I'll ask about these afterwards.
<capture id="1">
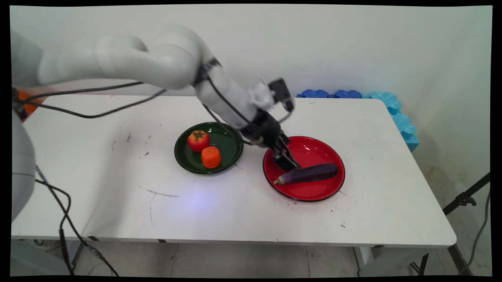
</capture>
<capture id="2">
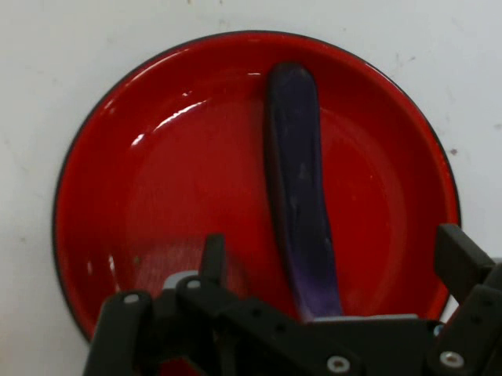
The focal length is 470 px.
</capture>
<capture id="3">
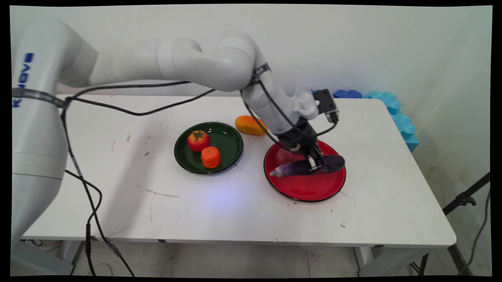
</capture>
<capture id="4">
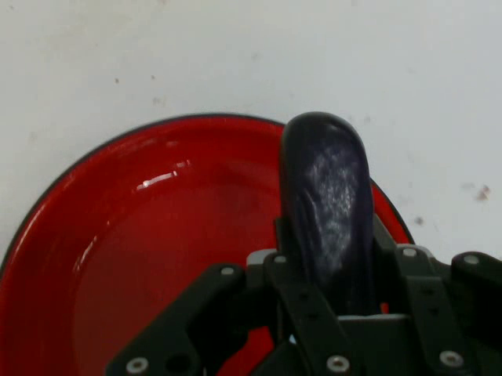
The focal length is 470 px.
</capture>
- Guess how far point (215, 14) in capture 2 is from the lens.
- about 37cm
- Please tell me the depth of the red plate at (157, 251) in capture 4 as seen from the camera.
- about 29cm
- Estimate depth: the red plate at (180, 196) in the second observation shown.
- about 31cm
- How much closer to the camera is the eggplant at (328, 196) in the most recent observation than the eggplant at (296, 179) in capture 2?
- 11cm
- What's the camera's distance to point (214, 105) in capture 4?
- about 33cm
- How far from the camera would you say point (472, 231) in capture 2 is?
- about 31cm
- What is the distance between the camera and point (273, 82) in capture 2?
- about 30cm
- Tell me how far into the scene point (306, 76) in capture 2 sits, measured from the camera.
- about 30cm
